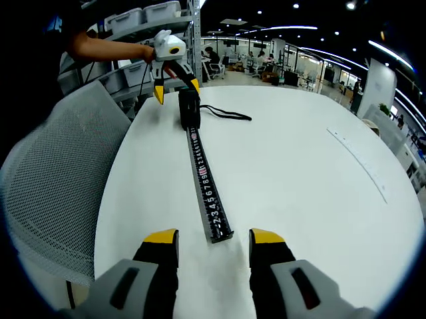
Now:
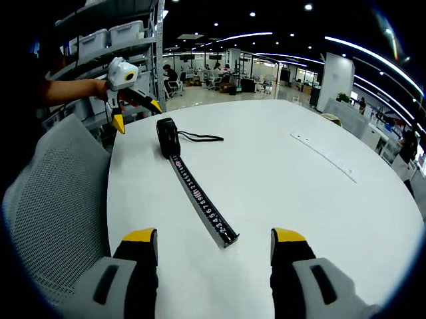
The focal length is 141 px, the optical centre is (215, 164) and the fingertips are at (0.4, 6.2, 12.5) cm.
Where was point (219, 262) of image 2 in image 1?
[206, 257]
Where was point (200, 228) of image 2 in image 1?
[195, 211]
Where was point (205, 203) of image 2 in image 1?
[207, 183]
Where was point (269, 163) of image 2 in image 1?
[299, 154]
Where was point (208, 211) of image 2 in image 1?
[208, 193]
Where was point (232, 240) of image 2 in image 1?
[224, 237]
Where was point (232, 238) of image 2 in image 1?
[225, 234]
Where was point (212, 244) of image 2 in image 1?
[201, 235]
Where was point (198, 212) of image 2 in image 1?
[197, 192]
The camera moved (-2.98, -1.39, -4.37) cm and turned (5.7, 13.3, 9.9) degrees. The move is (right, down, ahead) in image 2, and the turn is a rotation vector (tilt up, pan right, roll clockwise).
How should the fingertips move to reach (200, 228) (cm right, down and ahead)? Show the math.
Match in image 1: (195, 211)
Lens distortion: small
Corrected for the turn = (195, 211) rotated by (-5.7, -13.3, -9.9) degrees = (169, 236)
Disparity in x = 169 - 200 = -31 px
Pixels from centre = 169 - 215 = -46 px
Depth = (focal length × move right - pixels from centre × move ahead) / disparity = (141 × (-2.98) - (-46) × (-4.37)) / (-31) = (-420.18 - 201.02) / (-31) = -621.2 / (-31) = 20.0 cm
Right of the camera ≈ -2.3 cm
Down from the camera ≈ 9.7 cm
Offset = (right, down, depth) - fingertips = (-2.3, 9.7, 20.0) - (0.4, 6.2, 12.5) = (-2.7, 3.5, 7.5) cm
If I closed now, would that point be between the fingertips? no
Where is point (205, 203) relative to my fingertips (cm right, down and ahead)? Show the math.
Match in image 1: (207, 183)
Lens distortion: small
Corrected for the turn = (207, 183) rotated by (-5.7, -13.3, -9.9) degrees = (178, 203)
Disparity in x = 178 - 205 = -27 px
Pixels from centre = 178 - 215 = -37 px
Depth = (focal length × move right - pixels from centre × move ahead) / disparity = (141 × (-2.98) - (-37) × (-4.37)) / (-27) = (-420.18 - 161.69) / (-27) = -581.87 / (-27) = 21.6 cm
Right of the camera = (x - centre x) × depth / focal length = (205 - 215) × 21.6 / 141 = -1.5 cm
Down from the camera = (y - centre y) × depth / focal length = (203 - 164) × 21.6 / 141 = 6.0 cm
Offset = (right, down, depth) - fingertips = (-1.5, 6.0, 21.6) - (0.4, 6.2, 12.5) = (-1.9, -0.2, 9.1) cm
If I closed now, would that point be between the fingertips? no
